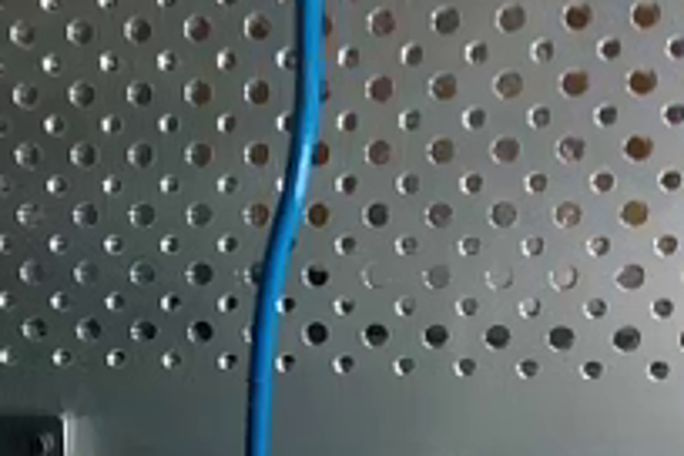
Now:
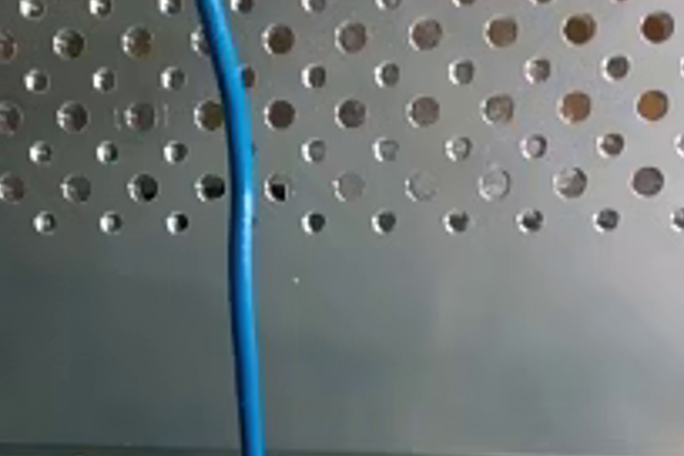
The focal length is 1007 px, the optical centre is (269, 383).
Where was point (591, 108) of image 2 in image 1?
[643, 278]
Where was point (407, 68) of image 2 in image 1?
[486, 241]
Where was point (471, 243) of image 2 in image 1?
[539, 386]
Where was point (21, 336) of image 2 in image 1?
[147, 455]
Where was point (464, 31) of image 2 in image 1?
[535, 212]
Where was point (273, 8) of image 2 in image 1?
[372, 189]
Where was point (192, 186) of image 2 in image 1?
[300, 333]
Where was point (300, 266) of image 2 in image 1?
[390, 402]
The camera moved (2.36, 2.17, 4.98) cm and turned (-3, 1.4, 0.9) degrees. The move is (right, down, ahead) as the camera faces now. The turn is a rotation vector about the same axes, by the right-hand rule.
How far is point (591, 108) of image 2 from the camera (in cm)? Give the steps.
Match in image 1: (643, 278)
Lens distortion: small
Corrected for the turn = (643, 278) rotated by (3, -1.4, -0.9) degrees = (616, 220)
Parallax in y = 220 - 108 = 112 px
Pixels from centre = 220 - 383 = -163 px
Depth = (focal length · move down - pixels from centre · move ahead) / parallax = (1007 · 2.17 - (-163) · 4.98) / 112 = (2185.19 - (-811.74)) / 112 = 2996.93 / 112 = 26.8 cm
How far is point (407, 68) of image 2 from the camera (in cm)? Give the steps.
Match in image 1: (486, 241)
Lens distortion: small
Corrected for the turn = (486, 241) rotated by (3, -1.4, -0.9) degrees = (460, 184)
Parallax in y = 184 - 68 = 116 px
Pixels from centre = 184 - 383 = -199 px
Depth = (focal length · move down - pixels from centre · move ahead) / parallax = (1007 · 2.17 - (-199) · 4.98) / 116 = (2185.19 - (-991.02)) / 116 = 3176.21 / 116 = 27.4 cm
